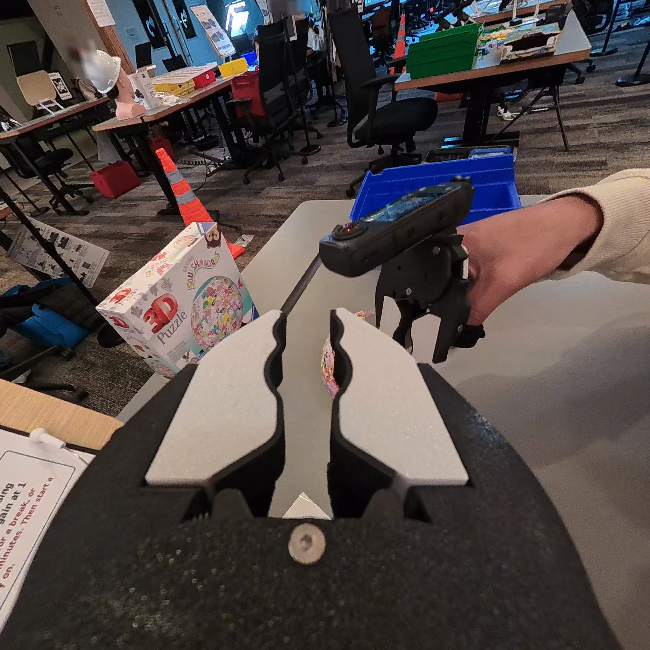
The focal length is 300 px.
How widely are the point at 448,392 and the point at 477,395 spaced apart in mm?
345

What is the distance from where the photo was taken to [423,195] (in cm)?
22.3

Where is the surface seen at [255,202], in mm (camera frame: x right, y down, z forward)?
(-628, -1085, 2693)

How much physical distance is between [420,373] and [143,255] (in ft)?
9.038

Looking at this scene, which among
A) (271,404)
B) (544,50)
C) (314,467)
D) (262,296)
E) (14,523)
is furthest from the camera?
(544,50)

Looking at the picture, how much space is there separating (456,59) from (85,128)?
5.545m

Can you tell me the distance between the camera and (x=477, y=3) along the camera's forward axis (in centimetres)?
252.8

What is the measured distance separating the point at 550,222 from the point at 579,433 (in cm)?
24.0

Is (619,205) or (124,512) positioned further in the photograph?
(619,205)

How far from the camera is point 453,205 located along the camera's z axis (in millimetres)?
223

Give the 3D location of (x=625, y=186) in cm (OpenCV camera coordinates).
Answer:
(22.3, -10.2, 23.9)

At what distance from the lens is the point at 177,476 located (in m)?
0.060

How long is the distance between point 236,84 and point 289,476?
3100 mm

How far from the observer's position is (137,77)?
220.6 centimetres

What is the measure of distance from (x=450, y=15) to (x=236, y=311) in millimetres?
2554

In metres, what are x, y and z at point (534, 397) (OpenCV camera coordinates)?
(0.249, 0.089, 0.370)

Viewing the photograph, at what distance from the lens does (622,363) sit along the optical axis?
382 mm

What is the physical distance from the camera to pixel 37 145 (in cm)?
327.2

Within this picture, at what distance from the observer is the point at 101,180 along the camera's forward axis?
345.3cm

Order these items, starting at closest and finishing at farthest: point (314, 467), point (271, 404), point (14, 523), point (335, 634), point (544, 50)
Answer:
point (335, 634), point (271, 404), point (14, 523), point (314, 467), point (544, 50)

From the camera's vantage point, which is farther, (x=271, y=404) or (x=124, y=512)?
(x=271, y=404)

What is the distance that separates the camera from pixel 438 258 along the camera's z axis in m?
0.233

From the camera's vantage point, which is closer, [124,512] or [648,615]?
[124,512]
